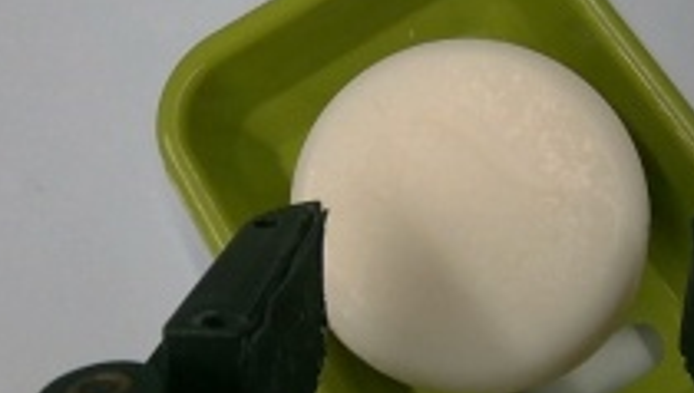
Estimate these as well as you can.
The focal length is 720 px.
What distance separates pixel (272,94) from the camera? (in inches)
6.4
How far does the camera sit from pixel (388,4)? (in inches)
6.2
How much distance separates the camera from pixel (186,150)? (in inches)
5.8
Q: distance between pixel (196,163) and pixel (272,94)? (in inches)
1.0
